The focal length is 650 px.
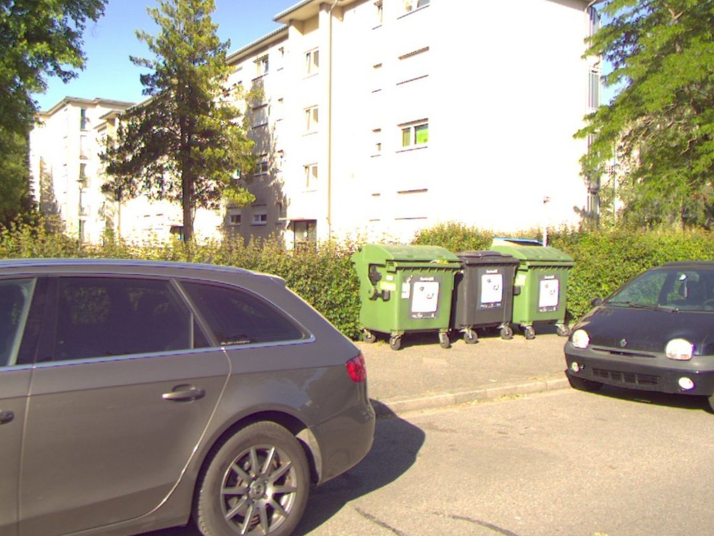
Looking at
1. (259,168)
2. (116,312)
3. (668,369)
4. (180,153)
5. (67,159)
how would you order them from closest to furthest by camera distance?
(116,312) < (668,369) < (180,153) < (259,168) < (67,159)

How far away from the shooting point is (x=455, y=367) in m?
8.02

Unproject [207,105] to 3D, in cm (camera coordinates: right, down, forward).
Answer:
(-675, -703, 2822)

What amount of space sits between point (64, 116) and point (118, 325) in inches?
2466

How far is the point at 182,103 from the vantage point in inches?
1047

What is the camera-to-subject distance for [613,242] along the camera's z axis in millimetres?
13995

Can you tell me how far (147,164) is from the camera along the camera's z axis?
26.8 metres

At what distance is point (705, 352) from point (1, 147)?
19.3 meters

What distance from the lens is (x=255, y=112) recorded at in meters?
35.8

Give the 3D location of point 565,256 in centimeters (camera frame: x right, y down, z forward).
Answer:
(340, -20, 1147)

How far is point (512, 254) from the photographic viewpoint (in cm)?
1060

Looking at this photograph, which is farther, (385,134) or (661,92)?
(385,134)

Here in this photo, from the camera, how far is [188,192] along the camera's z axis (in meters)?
31.4

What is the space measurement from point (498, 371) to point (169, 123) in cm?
2440

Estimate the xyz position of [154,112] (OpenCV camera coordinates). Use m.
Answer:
(-9.12, -6.71, 27.87)

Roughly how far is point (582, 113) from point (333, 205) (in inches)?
423

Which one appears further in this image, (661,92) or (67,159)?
(67,159)

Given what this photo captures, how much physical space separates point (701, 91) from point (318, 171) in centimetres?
1454

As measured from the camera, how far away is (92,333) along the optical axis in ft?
13.0

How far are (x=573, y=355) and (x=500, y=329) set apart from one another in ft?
11.2

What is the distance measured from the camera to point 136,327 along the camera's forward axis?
385 cm

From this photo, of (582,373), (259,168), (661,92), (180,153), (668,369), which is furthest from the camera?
(259,168)

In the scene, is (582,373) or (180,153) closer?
(582,373)
